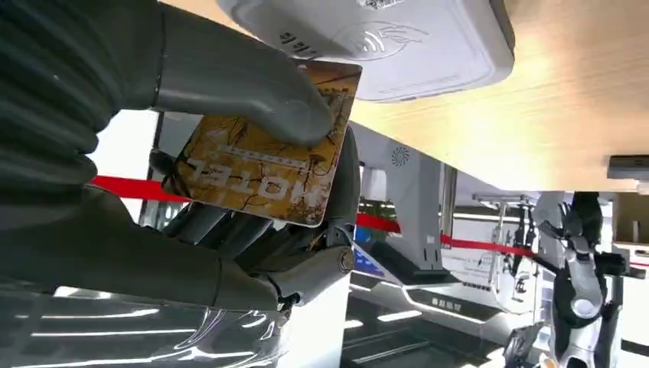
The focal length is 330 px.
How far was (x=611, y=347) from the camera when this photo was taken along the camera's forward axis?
1526 millimetres

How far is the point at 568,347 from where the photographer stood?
1511mm

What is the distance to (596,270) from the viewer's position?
1575mm

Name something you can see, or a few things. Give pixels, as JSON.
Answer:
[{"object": "brown hotel card", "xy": [260, 165]}, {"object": "white sensor", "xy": [398, 47]}]

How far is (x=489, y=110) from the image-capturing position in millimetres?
263

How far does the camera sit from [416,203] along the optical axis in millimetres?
1383

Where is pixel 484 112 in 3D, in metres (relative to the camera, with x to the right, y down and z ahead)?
(0.131, -0.061, 0.270)

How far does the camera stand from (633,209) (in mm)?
1997

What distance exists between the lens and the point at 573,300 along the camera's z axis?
1509 millimetres

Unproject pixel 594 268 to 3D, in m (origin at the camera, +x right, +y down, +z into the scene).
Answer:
(1.240, 0.377, 1.509)

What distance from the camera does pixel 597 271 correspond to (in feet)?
5.186
